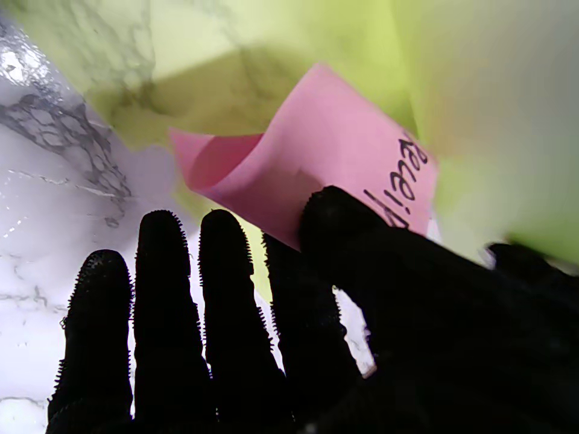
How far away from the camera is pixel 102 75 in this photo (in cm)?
13.5

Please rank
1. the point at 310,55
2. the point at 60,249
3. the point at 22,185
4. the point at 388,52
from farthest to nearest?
the point at 388,52, the point at 310,55, the point at 60,249, the point at 22,185

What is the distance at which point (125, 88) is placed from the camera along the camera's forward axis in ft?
0.47

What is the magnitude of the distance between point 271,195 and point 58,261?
121mm

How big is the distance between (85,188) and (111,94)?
1.81 inches

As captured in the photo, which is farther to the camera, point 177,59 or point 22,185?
point 177,59

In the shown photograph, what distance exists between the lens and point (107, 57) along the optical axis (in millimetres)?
134

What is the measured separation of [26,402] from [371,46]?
0.31m

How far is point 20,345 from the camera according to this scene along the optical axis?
155mm

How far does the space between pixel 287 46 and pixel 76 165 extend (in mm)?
132

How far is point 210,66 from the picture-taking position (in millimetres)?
166

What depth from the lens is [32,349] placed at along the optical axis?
159 millimetres

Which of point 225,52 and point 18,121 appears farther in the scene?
point 225,52

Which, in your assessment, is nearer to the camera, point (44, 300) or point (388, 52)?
point (44, 300)

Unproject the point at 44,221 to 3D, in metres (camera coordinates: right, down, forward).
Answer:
(-0.114, 0.002, 0.141)

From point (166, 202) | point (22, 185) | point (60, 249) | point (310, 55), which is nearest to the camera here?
point (22, 185)

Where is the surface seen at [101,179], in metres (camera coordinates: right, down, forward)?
(-0.092, -0.018, 0.151)

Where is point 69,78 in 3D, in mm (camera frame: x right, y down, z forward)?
(-91, -58, 128)

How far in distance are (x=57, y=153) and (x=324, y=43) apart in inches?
6.45

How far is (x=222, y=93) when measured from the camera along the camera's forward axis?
0.577 feet

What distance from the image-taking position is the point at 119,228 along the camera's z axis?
0.545 ft

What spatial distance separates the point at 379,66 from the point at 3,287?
0.880ft

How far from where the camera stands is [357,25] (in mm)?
220
